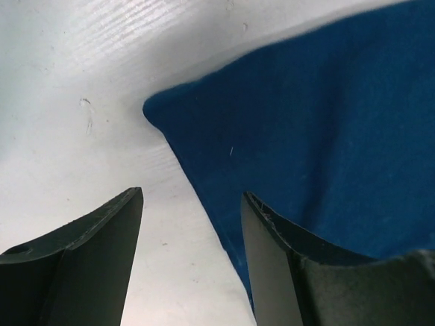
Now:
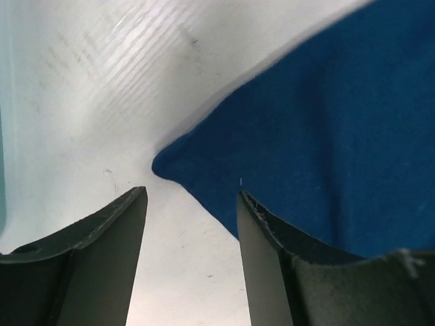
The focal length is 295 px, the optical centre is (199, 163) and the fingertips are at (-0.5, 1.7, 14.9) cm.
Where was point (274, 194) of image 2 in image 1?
[259, 173]
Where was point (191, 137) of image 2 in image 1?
[194, 88]
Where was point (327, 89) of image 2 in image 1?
[351, 75]
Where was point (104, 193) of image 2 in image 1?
[73, 125]
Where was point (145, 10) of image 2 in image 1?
out of view
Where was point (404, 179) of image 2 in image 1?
[382, 189]
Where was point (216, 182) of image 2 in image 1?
[205, 144]
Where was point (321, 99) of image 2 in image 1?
[342, 85]
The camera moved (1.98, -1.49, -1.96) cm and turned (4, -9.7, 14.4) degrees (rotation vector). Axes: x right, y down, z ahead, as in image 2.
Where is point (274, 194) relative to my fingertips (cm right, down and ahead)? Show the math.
In image 1: (259, 173)
Lens distortion: small
With the camera's turn undone = (259, 173) rotated by (-4, 9.7, -14.4) degrees = (316, 172)
Parallax in x = 316 − 274 = 42 px
Pixels from centre = 316 − 199 = 117 px
Depth = (focal length × move right − pixels from centre × move ahead) / parallax = (295 × 1.98 − 117 × (-1.96)) / 42 = (584.1 − (-229.32)) / 42 = 813.42 / 42 = 19.4 cm
Right of the camera = (x − centre x) × depth / focal length = (274 − 199) × 19.4 / 295 = 4.9 cm
Down from the camera = (y − centre y) × depth / focal length = (194 − 163) × 19.4 / 295 = 2.0 cm
From the fingertips = (right, down, depth) − fingertips = (4.9, 2.0, 19.4) − (-0.5, 1.7, 14.9) = (5.4, 0.3, 4.5) cm
Between the fingers? no
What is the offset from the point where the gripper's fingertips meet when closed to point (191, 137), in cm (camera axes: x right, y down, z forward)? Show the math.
In image 1: (194, 88)
Lens distortion: small
With the camera's turn undone = (194, 88) rotated by (-4, 9.7, -14.4) degrees = (228, 106)
Parallax in x = 228 − 191 = 37 px
Pixels from centre = 228 − 199 = 29 px
Depth = (focal length × move right − pixels from centre × move ahead) / parallax = (295 × 1.98 − 29 × (-1.96)) / 37 = (584.1 − (-56.84)) / 37 = 640.94 / 37 = 17.3 cm
Right of the camera = (x − centre x) × depth / focal length = (191 − 199) × 17.3 / 295 = -0.5 cm
Down from the camera = (y − centre y) × depth / focal length = (137 − 163) × 17.3 / 295 = -1.5 cm
From the fingertips = (right, down, depth) − fingertips = (-0.5, -1.5, 17.3) − (-0.5, 1.7, 14.9) = (0.0, -3.2, 2.4) cm
Between the fingers? no
